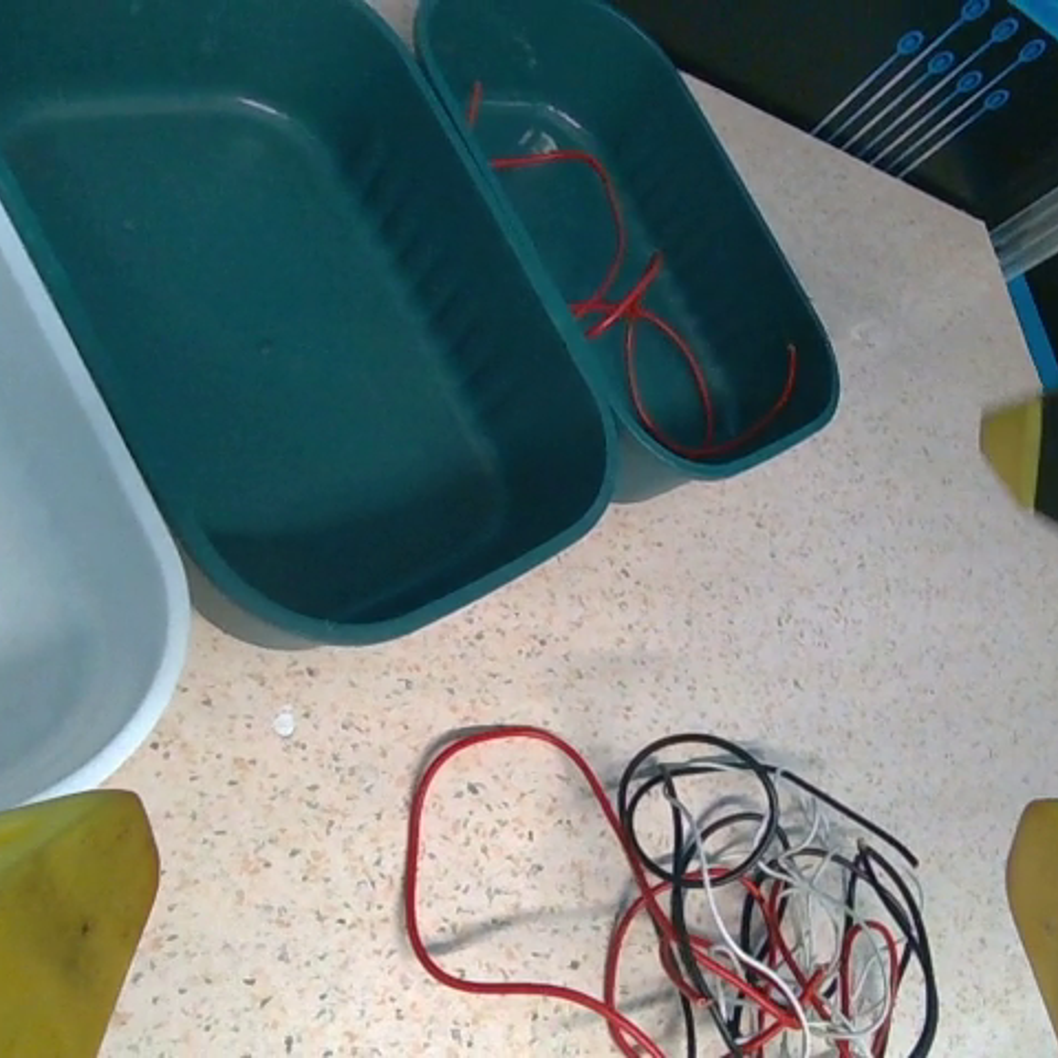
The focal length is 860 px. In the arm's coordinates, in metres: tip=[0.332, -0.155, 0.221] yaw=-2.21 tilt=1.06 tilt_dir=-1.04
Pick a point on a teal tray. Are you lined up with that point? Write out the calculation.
Teal tray: pixel (325, 347)
Spot straight below the gripper: (169, 904)
Error right in the image ≈ 0.015 m
Error up in the image ≈ 0.203 m
Image right, in the arm's axes = (cos(yaw), sin(yaw)) = (cos(-2.21), sin(-2.21)) = (-0.597, -0.803)
Image up, in the arm's axes = (-sin(yaw), cos(yaw)) = (0.803, -0.597)
Move = error right × image right + error up × image up = 0.015 × (-0.597, -0.803) + 0.203 × (0.803, -0.597) = (0.154, -0.133) m
Target = tip + move = (0.332, -0.155) + (0.154, -0.133) = (0.486, -0.288) m
Length of the move = √(0.154² + (-0.133)²) = 0.203 m
Lined up (within 0.02 m)? 0.203 ≥ 0.02, so no
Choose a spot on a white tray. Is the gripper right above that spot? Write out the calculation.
White tray: pixel (25, 605)
Spot straight below the gripper: (169, 904)
Error right in the image ≈ -0.057 m
Error up in the image ≈ 0.078 m
Image right, in the arm's axes = (cos(yaw), sin(yaw)) = (cos(-2.21), sin(-2.21)) = (-0.597, -0.803)
Image up, in the arm's axes = (-sin(yaw), cos(yaw)) = (0.803, -0.597)
Move = error right × image right + error up × image up = -0.057 × (-0.597, -0.803) + 0.078 × (0.803, -0.597) = (0.097, -0.001) m
Target = tip + move = (0.332, -0.155) + (0.097, -0.001) = (0.429, -0.156) m
Length of the move = √(0.097² + (-0.001)²) = 0.097 m
Lined up (within 0.02 m)? 0.097 ≥ 0.02, so no
